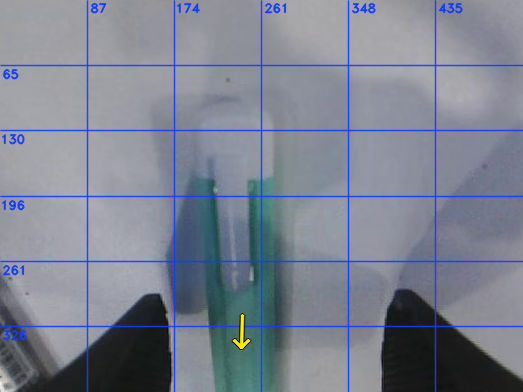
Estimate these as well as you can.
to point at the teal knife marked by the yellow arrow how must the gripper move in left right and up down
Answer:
0.3 in left / 0.3 in down
